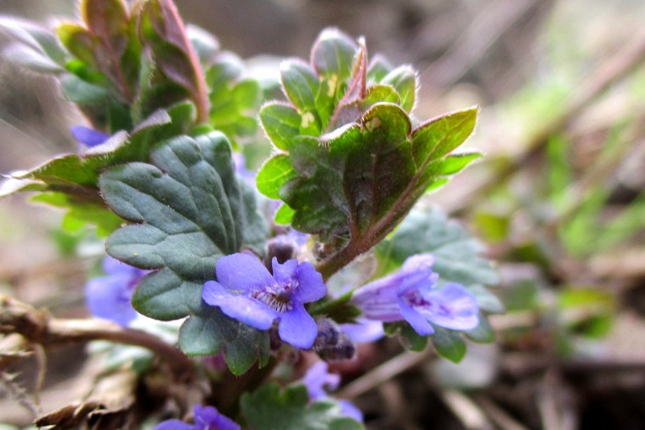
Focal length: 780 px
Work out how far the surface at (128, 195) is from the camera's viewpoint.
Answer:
Looks like 3.4 in.
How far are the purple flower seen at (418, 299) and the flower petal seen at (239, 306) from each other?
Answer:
Straight line: 1.0 in.
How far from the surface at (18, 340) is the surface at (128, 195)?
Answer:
About 1.1 in, straight-line.
